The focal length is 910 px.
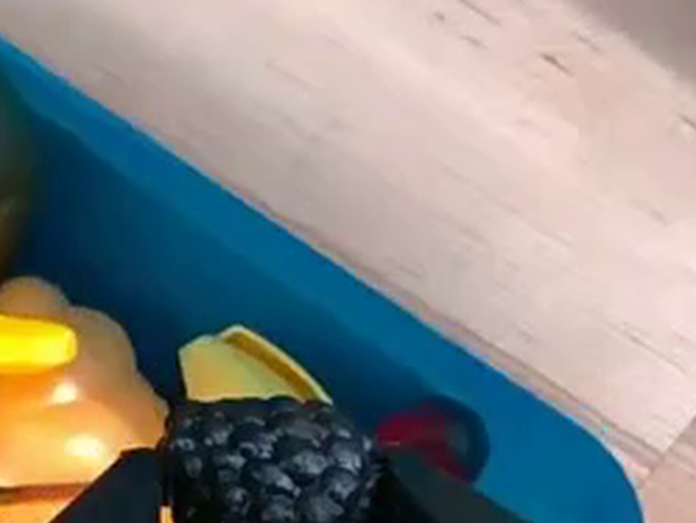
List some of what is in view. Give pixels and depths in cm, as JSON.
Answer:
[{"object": "blackberry", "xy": [266, 496], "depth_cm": 9.6}]

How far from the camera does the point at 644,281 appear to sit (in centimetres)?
18.5

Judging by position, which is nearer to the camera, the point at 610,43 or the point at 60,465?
the point at 60,465

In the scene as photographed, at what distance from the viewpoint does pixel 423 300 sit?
0.603 ft

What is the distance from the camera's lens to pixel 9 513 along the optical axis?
0.14m

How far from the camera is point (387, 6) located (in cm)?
18.2

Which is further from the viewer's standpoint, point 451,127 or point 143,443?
point 451,127

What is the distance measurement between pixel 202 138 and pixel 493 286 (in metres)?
0.06

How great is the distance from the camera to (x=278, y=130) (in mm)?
182

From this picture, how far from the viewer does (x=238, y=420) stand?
0.10 meters

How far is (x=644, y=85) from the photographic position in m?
0.18

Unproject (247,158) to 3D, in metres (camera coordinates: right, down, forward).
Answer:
(-0.020, -0.020, 0.182)

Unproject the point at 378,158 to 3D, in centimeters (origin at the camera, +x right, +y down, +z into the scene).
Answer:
(0.5, -2.0, 18.3)

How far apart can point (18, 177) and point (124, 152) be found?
30 millimetres

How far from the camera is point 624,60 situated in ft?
0.60

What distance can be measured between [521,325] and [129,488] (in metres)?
0.11

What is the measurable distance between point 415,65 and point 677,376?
7.8cm
